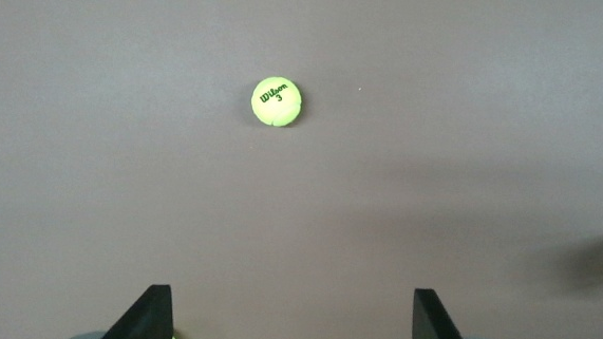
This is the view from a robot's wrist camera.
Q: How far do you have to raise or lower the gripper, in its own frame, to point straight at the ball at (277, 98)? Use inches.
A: up by 4.1
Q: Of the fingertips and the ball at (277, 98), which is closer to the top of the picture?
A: the ball at (277, 98)
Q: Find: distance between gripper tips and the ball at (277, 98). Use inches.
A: 16.0
